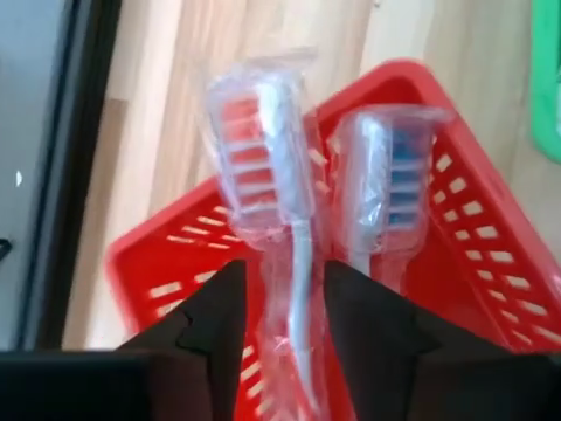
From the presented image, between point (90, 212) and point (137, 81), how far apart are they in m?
0.074

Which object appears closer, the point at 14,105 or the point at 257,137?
the point at 257,137

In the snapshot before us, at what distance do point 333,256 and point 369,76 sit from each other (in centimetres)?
4.7

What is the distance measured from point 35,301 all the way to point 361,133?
7.47 inches

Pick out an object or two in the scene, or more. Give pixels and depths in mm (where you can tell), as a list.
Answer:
- wrapped toothbrush (268, 176): 92 mm
- red basket (484, 234)

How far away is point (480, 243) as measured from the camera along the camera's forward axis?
10.8 centimetres

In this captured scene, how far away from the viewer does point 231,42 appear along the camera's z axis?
17.2 cm

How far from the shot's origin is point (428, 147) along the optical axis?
9.5 cm

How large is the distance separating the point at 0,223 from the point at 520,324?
69.87 inches

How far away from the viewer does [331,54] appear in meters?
0.157

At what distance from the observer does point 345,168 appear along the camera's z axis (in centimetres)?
9.6

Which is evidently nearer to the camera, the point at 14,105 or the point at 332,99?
the point at 332,99

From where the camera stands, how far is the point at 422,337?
2.53 inches

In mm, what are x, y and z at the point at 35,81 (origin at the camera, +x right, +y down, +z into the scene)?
(-939, -496, 1380)

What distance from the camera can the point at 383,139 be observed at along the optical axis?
0.093m

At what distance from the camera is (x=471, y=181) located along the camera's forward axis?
0.092 meters

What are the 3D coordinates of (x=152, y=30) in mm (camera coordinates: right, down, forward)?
(-65, -91, 188)

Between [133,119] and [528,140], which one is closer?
[528,140]
